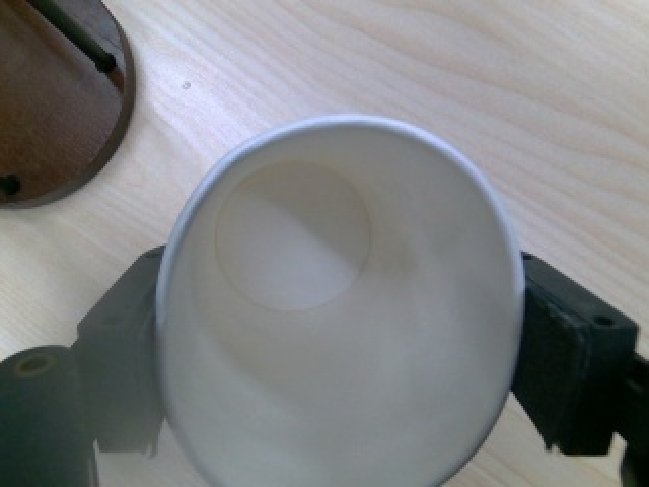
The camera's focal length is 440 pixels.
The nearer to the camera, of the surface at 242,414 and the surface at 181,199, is the surface at 242,414.
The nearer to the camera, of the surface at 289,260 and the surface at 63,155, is the surface at 289,260.
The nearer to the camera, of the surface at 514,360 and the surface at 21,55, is the surface at 514,360.
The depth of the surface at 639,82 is 192 millimeters.
